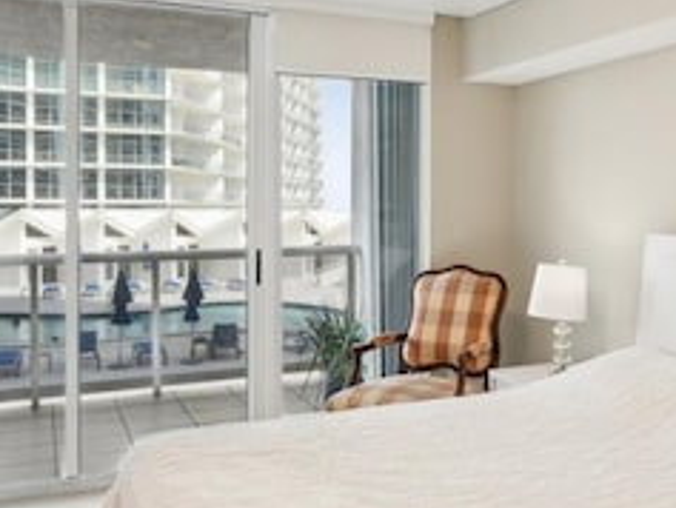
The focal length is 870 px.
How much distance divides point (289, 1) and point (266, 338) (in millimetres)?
1811

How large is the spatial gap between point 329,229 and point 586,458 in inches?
104

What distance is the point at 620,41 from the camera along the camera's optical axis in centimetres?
382

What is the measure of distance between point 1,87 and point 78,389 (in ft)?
5.02

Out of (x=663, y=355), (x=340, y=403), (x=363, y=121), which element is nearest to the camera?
(x=663, y=355)

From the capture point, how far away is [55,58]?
4.59 metres

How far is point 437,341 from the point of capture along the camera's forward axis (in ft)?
15.5

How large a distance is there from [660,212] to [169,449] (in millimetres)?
2430

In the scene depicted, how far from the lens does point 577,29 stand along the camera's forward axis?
3.97 meters

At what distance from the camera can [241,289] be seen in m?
4.92

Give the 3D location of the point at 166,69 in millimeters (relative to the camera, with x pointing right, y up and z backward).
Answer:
(-852, 968, -4736)

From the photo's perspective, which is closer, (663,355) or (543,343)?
(663,355)

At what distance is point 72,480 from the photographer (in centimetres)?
471

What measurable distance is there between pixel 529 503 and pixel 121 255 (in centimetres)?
302

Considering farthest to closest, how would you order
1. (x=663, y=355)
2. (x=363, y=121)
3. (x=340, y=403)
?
(x=363, y=121)
(x=340, y=403)
(x=663, y=355)

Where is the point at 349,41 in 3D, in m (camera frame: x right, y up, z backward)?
(0.09, 1.19, -4.85)

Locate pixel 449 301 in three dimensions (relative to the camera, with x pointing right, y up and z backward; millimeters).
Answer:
(630, -253, -4745)

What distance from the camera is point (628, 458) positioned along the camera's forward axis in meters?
2.66

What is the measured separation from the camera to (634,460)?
2621 mm

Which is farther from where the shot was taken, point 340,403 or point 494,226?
point 494,226

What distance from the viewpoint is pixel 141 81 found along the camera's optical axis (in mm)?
4703

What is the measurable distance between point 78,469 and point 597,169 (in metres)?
3.05

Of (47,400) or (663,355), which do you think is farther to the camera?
(47,400)
